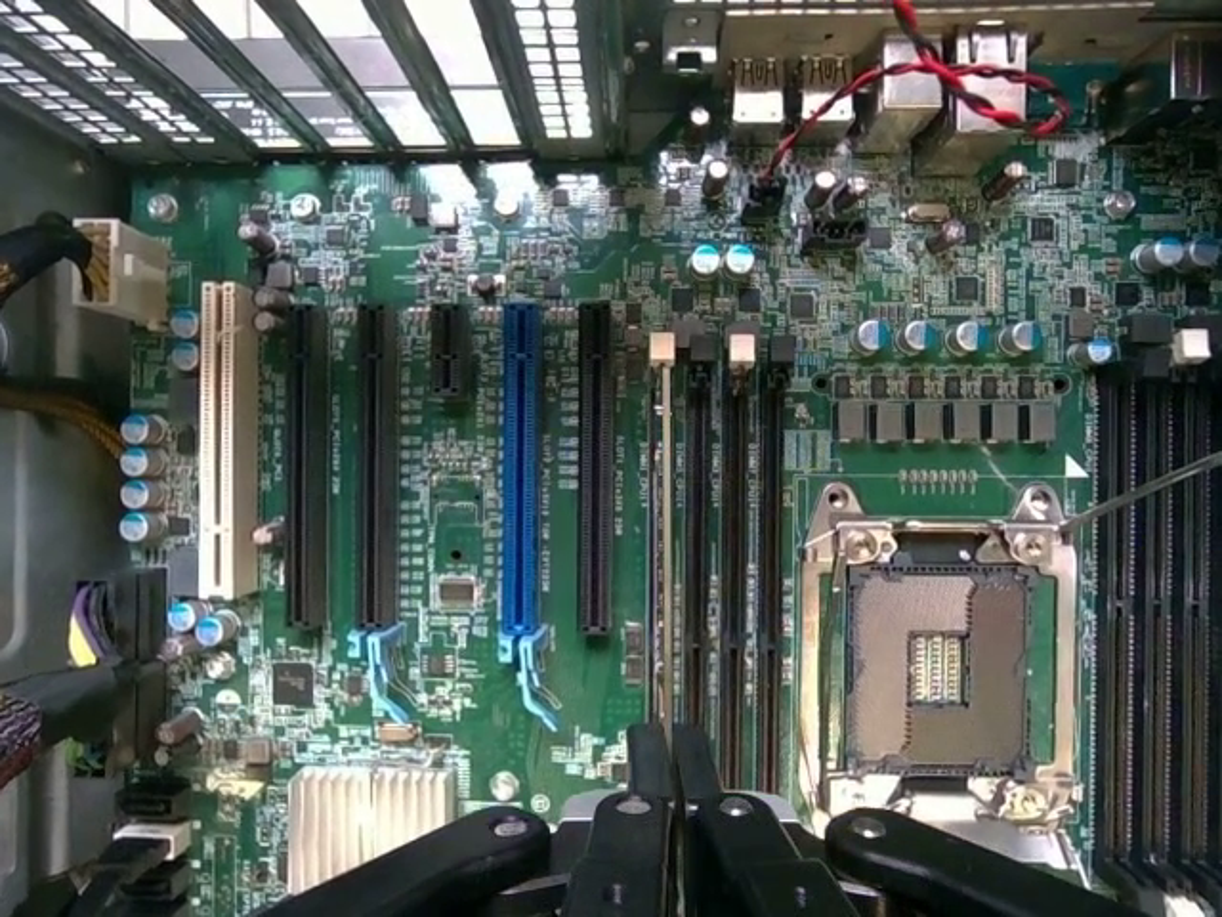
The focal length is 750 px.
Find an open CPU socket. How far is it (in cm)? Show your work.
Position in the image: (936, 660)
Endpoints: (802, 676), (1075, 676)
Apparent size = 1075 − 802 = 273 px
Actual size ≈ 7.6 cm
Distance = focal length × actual size / apparent size = 750 × 7.6 / 273 = 20.9 cm
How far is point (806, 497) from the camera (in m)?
0.211
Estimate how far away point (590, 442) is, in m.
0.208
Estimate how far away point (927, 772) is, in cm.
20.8
